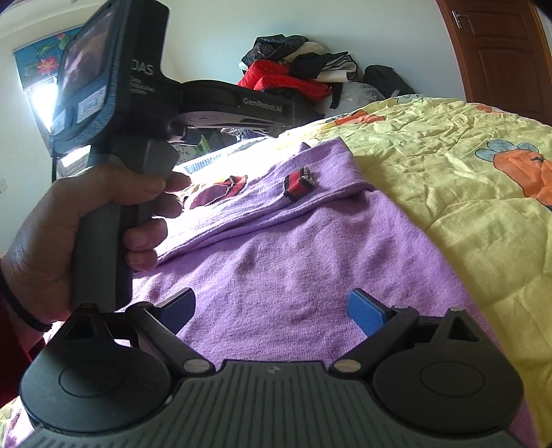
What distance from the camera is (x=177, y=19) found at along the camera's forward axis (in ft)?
6.335

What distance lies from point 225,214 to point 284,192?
78 mm

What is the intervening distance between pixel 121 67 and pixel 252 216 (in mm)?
206

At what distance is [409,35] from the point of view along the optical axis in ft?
4.034

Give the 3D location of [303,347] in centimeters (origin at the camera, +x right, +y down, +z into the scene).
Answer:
(1.8, 6.6, 13.3)

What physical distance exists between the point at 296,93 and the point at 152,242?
1.505 m

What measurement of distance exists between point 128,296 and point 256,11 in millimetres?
2427

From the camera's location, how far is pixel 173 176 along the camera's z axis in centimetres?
17.0

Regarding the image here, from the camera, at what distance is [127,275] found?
0.441 ft

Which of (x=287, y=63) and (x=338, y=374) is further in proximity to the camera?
(x=287, y=63)

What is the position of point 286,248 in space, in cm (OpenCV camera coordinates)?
(1.3, 1.6, 22.4)

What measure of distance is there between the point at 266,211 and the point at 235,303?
0.117 metres

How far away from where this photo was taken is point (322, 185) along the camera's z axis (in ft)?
0.900

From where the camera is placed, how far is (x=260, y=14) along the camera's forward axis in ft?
5.315

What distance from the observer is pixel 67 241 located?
0.099 m

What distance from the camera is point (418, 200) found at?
0.201m

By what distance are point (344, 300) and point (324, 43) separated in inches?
83.25

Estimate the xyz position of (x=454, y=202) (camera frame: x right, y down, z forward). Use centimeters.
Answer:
(15.8, -2.4, 18.1)

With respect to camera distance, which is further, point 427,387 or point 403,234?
point 403,234

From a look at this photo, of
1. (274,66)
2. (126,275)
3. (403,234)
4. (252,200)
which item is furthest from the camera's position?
(274,66)

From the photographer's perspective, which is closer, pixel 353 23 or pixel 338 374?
pixel 338 374

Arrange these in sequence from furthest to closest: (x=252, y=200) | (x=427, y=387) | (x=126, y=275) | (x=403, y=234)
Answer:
(x=252, y=200)
(x=403, y=234)
(x=126, y=275)
(x=427, y=387)

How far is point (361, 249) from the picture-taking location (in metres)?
0.180
